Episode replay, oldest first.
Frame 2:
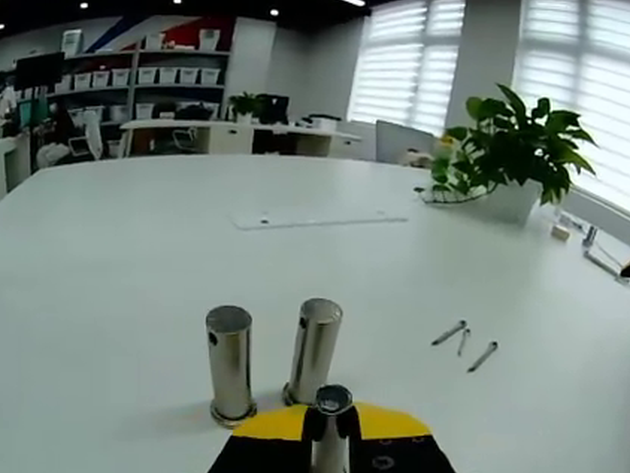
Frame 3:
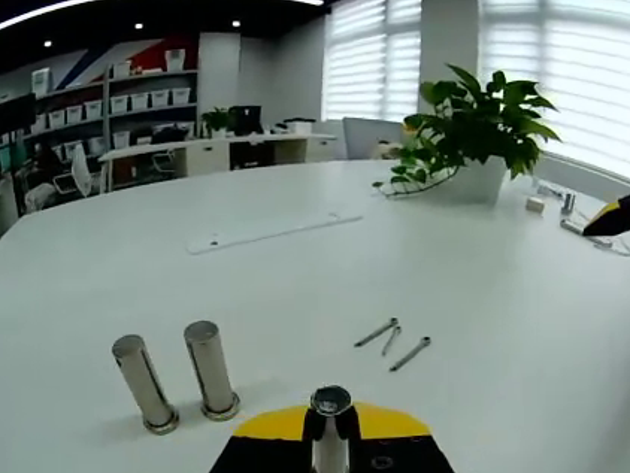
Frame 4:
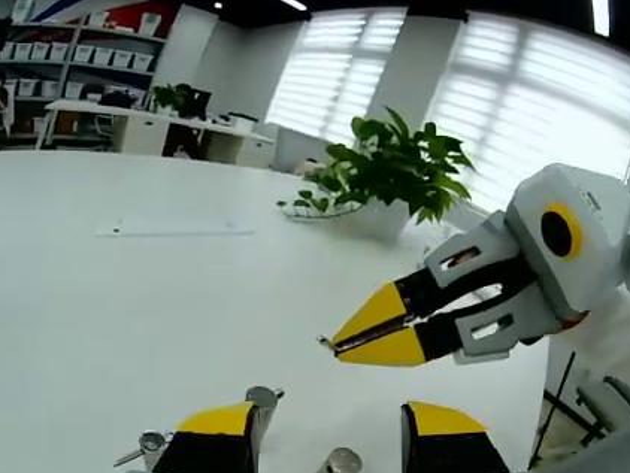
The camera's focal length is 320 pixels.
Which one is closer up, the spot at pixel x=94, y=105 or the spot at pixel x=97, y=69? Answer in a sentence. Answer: I'd say the spot at pixel x=94, y=105.
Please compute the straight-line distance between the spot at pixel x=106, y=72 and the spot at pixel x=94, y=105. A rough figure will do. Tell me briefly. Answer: Around 188 cm, point to point.
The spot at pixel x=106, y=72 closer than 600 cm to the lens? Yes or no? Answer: Yes
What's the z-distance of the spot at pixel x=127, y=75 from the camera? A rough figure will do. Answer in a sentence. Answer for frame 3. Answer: I'd estimate 378 cm.
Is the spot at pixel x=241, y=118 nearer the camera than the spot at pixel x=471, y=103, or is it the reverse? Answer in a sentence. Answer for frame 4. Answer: The spot at pixel x=471, y=103 is closer to the camera.
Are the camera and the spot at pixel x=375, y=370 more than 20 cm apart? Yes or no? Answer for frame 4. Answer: Yes
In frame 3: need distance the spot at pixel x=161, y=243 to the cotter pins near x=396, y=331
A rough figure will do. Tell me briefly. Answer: Straight line: 35 cm.
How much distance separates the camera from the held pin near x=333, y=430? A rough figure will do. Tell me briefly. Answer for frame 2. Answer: About 10 cm from the camera.
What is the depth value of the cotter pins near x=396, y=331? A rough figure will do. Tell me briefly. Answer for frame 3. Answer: About 26 cm from the camera.
